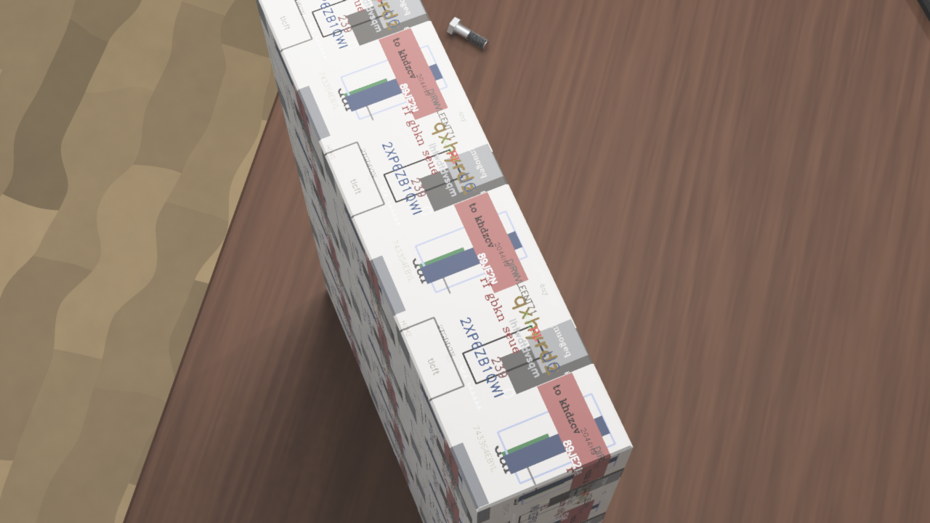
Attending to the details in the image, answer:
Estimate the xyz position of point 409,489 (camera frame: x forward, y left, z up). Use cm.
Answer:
(73.5, 2.8, -11.4)

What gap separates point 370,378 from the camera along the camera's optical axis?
2.299ft

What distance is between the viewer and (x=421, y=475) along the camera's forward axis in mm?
613

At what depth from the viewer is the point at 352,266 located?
1.784 feet

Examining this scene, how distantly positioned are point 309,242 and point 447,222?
1.066ft

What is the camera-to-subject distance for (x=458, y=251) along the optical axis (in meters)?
0.466

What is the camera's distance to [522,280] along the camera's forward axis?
0.462 m

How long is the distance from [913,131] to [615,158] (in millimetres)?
166

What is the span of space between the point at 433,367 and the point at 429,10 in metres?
0.425

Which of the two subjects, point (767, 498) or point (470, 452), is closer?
point (470, 452)

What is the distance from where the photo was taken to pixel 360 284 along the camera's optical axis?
0.538 meters

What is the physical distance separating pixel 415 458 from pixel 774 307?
25.4 centimetres

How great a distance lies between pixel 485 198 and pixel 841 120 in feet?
1.311

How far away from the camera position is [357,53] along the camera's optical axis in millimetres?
493

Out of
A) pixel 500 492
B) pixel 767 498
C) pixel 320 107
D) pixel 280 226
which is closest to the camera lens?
pixel 500 492

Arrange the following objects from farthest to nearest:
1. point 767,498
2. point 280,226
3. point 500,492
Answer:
point 280,226
point 767,498
point 500,492

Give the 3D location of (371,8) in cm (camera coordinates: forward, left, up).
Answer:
(49.9, 3.2, 8.6)

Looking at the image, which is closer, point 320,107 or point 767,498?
point 320,107

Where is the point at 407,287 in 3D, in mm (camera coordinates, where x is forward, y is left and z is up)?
(461, 18, -8)

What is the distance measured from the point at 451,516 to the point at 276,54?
17.8 cm

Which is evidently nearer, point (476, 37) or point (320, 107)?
point (320, 107)

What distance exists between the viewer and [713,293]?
0.775m

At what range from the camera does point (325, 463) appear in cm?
74.0
